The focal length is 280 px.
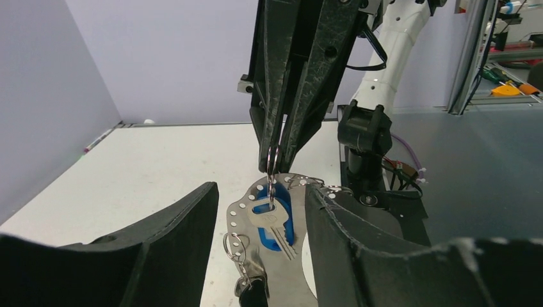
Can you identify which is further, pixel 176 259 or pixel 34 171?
pixel 34 171

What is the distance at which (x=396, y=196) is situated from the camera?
1.644ft

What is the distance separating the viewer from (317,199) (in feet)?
0.375

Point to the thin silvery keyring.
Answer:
[272, 167]

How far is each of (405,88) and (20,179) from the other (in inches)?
39.17

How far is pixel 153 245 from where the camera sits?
68 mm

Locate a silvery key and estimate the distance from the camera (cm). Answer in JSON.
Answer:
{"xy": [274, 220], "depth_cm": 16.8}

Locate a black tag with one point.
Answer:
(253, 293)

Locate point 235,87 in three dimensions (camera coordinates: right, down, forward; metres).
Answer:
(-0.104, -0.207, 0.831)

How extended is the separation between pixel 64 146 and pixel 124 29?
37.5 centimetres

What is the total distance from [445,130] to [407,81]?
163mm

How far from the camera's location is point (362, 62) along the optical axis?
2.416ft

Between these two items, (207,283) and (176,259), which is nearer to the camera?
(176,259)

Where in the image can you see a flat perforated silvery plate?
(240, 211)

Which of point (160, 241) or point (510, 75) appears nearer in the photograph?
point (160, 241)

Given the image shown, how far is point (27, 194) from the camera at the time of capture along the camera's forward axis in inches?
26.34

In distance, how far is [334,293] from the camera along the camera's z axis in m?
0.075

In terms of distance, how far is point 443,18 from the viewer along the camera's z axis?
63.0 centimetres

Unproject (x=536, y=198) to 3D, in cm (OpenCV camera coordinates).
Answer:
(45.1, 7.0, 46.3)

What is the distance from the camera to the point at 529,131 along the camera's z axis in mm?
615

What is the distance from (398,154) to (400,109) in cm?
21.6
